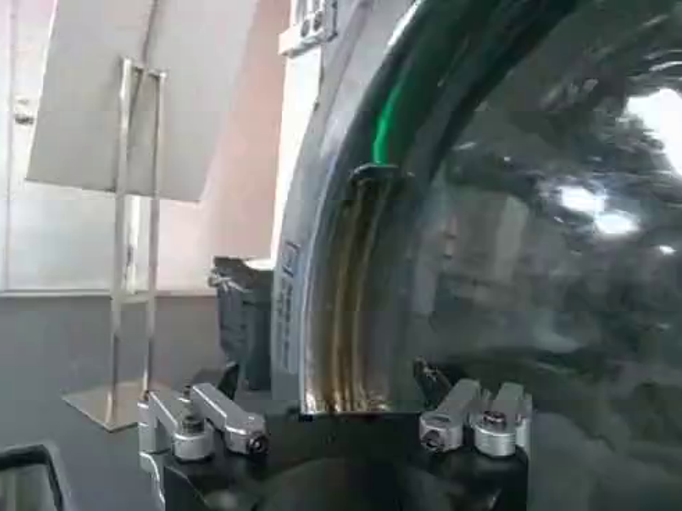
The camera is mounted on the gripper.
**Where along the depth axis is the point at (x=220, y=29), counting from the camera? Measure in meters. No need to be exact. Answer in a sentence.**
Measured from the camera, the point at (x=220, y=29) is 1.4 m away.

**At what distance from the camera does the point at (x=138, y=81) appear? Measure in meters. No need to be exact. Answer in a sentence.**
The camera sees the point at (x=138, y=81) at a depth of 1.3 m.

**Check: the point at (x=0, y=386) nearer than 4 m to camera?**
yes

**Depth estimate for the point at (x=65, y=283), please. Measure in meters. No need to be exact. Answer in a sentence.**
The camera's distance to the point at (x=65, y=283) comes out to 3.2 m.

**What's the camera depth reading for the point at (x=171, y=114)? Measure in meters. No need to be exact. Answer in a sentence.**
The distance between the lens and the point at (x=171, y=114) is 1.5 m.

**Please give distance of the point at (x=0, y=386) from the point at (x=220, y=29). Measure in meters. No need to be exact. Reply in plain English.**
Straight-line distance, the point at (x=0, y=386) to the point at (x=220, y=29): 1.5 m.

